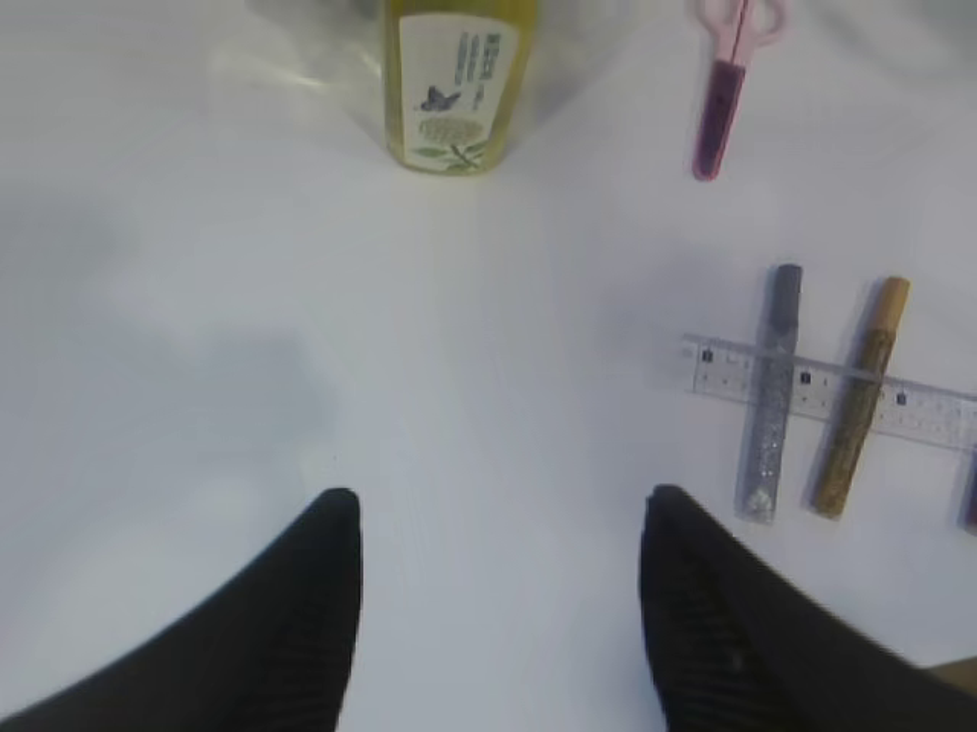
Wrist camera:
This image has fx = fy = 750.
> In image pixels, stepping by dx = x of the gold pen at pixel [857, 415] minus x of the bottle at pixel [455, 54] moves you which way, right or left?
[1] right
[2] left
1
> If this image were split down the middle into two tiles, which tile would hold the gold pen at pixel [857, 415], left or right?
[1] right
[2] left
1
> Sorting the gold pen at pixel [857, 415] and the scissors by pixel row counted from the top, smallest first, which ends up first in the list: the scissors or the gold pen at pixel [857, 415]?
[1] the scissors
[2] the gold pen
1
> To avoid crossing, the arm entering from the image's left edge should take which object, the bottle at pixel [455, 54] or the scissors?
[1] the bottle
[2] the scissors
1
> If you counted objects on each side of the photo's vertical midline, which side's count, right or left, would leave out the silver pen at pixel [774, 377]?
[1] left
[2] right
1
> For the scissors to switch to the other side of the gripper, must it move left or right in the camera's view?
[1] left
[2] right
1
